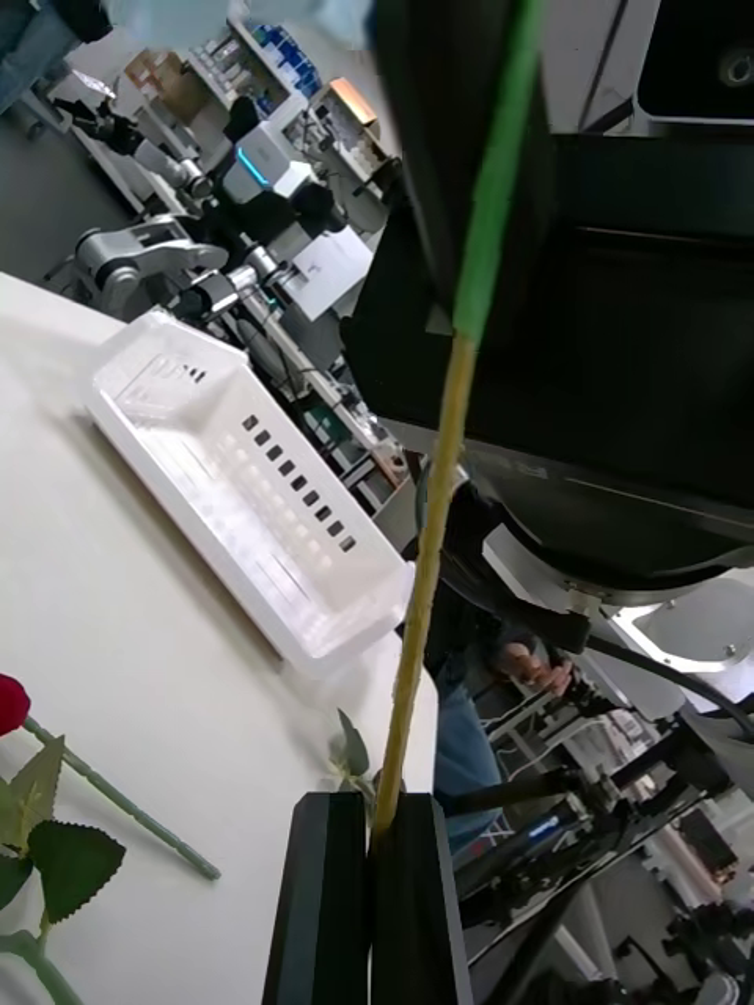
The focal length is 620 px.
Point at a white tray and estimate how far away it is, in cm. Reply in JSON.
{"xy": [237, 489], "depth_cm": 77.4}
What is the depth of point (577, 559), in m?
0.169
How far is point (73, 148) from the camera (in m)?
5.175
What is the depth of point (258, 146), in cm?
193.4
